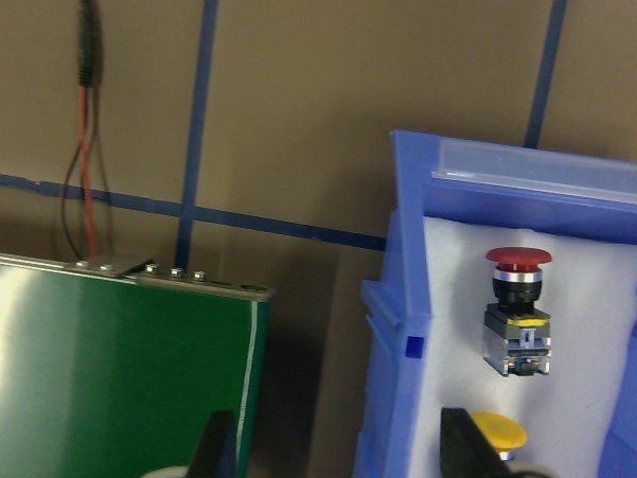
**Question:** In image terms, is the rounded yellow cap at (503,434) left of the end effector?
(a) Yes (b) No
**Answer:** (b) No

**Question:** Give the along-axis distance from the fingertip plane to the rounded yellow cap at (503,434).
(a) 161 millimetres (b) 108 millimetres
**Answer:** (a) 161 millimetres

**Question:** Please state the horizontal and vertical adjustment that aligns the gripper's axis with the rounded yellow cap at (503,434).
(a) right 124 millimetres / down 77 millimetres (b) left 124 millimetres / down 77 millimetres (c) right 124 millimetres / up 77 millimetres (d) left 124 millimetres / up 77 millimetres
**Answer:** (a) right 124 millimetres / down 77 millimetres

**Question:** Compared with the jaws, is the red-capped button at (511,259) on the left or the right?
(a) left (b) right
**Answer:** (b) right

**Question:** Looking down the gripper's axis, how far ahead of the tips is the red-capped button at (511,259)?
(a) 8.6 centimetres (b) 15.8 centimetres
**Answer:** (b) 15.8 centimetres

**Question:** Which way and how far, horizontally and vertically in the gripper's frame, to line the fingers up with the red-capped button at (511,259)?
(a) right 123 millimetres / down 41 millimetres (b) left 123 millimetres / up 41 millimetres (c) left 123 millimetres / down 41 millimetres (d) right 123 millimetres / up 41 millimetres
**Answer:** (d) right 123 millimetres / up 41 millimetres

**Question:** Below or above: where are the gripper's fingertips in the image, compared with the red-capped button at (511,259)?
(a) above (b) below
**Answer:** (b) below

